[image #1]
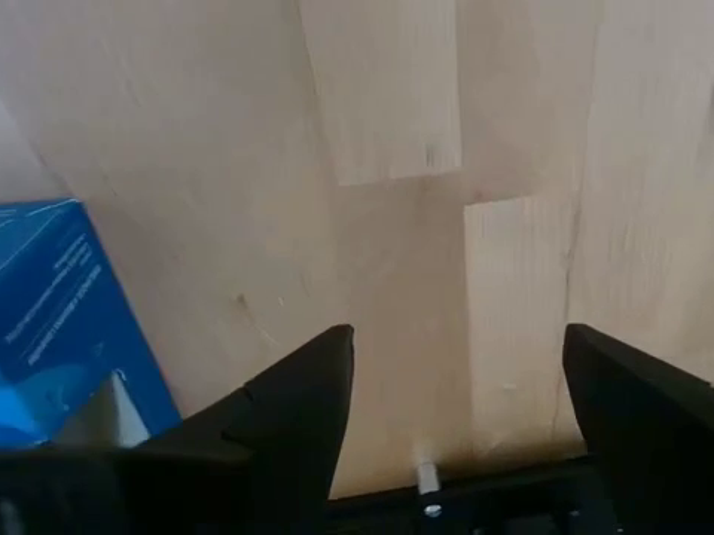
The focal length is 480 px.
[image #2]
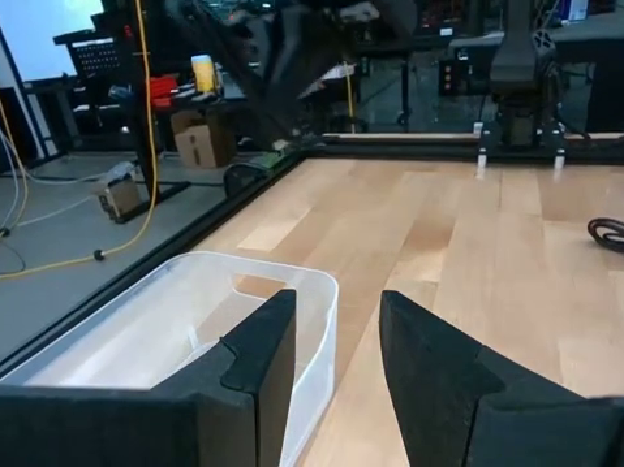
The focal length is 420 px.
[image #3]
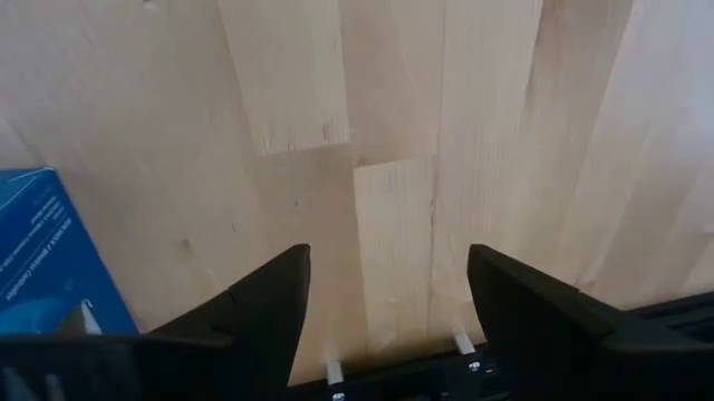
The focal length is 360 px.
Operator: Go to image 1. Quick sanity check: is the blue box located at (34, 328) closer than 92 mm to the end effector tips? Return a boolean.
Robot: False
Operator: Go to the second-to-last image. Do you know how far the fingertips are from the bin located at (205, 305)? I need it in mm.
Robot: 288 mm.
